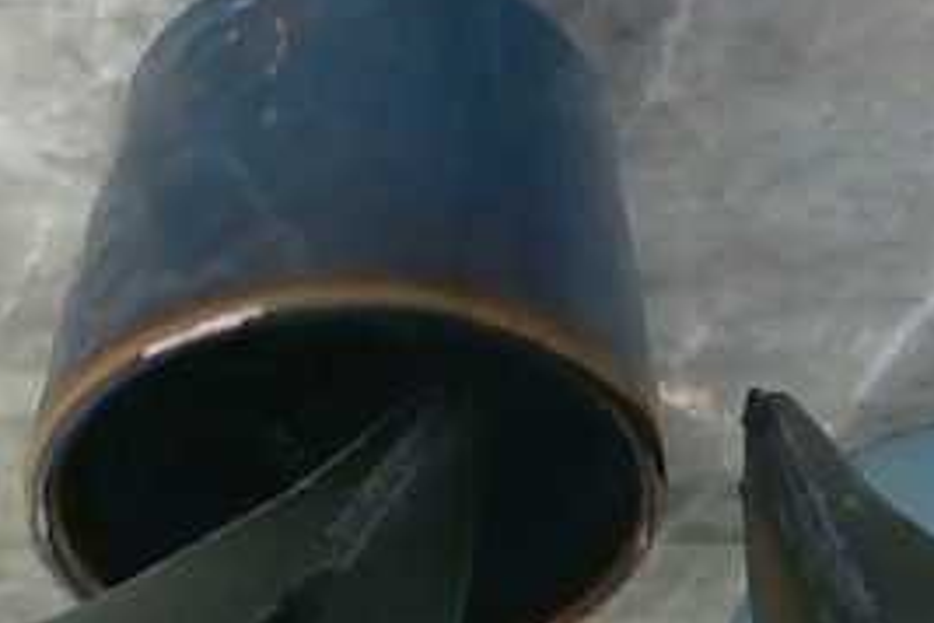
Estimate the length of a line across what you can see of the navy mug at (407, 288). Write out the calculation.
True size ≈ 5.7 cm
Edges: (86, 236), (642, 327)
Size in the image = √((642 − 86)² + (327 − 236)²) = 563 px
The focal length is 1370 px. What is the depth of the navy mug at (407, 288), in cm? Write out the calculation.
Depth = focal length × true size / size in the image = 1370 × 5.7 / 563 = 13.9 cm
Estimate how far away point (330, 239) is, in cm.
12.3
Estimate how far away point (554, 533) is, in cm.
15.6
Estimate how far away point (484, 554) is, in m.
0.159
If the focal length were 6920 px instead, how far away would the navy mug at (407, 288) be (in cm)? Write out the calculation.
Depth = focal length × true size / size in the image = 6920 × 5.7 / 563 = 70.1 cm
